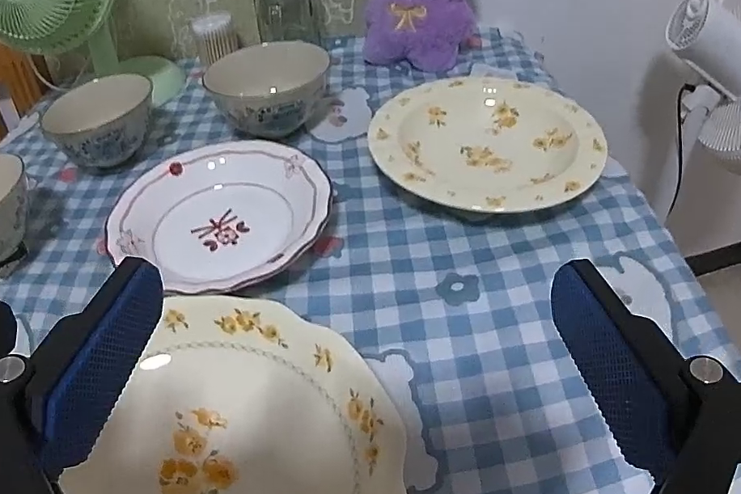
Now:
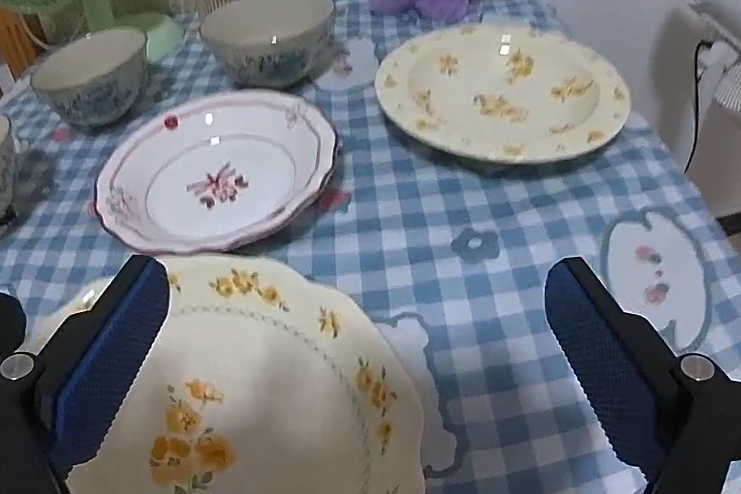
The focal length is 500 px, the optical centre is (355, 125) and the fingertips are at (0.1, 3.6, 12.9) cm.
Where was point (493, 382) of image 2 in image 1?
[472, 412]
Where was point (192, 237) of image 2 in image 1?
[197, 278]
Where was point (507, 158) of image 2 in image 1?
[489, 209]
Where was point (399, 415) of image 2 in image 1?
[385, 440]
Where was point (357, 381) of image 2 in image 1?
[348, 410]
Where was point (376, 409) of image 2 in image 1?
[365, 435]
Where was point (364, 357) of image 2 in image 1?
[354, 389]
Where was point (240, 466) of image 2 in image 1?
[242, 485]
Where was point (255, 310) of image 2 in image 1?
[256, 346]
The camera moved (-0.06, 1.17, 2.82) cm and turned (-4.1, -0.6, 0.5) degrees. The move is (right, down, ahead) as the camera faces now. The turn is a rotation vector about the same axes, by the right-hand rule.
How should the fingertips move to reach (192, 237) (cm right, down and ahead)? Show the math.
In image 1: (197, 278)
Lens distortion: too large to triangulate
Estimated depth ≈ 31.0 cm
Right of the camera ≈ -10.8 cm
Down from the camera ≈ 7.4 cm
Offset = (right, down, depth) - fingertips = (-10.8, 7.4, 31.0) - (0.1, 3.6, 12.9) = (-10.9, 3.8, 18.1) cm
Is that point where the fingertips would close? no
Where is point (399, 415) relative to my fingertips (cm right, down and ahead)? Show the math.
In image 1: (385, 440)
Lens distortion: too large to triangulate
Estimated depth ≈ 18.0 cm
Right of the camera ≈ 1.8 cm
Down from the camera ≈ 12.0 cm
Offset = (right, down, depth) - fingertips = (1.8, 12.0, 18.0) - (0.1, 3.6, 12.9) = (1.7, 8.4, 5.1) cm
Is that point where the fingertips would close? no
